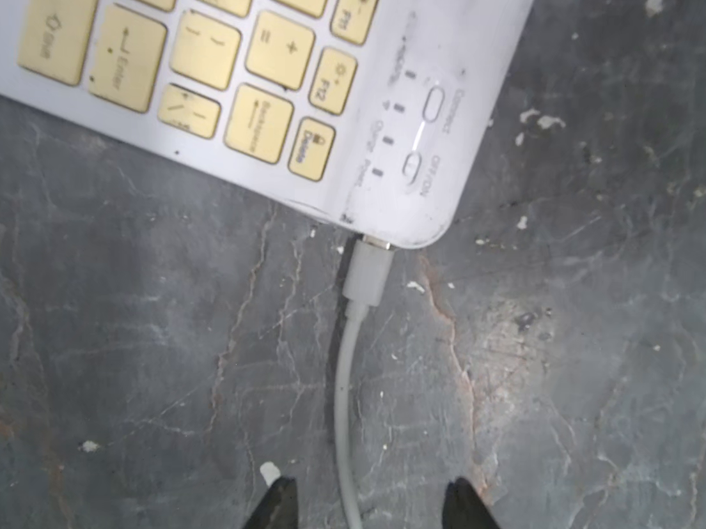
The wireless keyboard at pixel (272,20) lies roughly 0.11 meters from the fingertips.
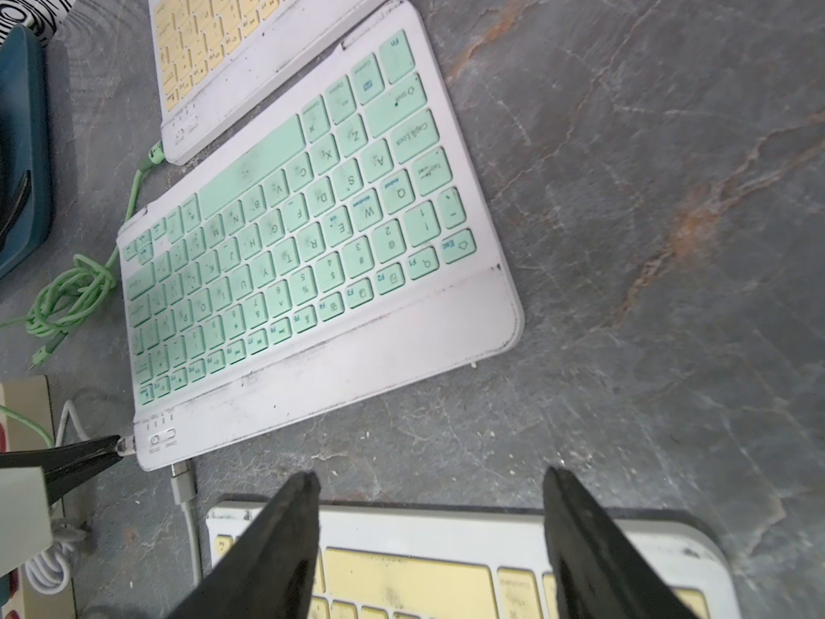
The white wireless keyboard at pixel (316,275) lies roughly 0.12 meters from the fingertips.
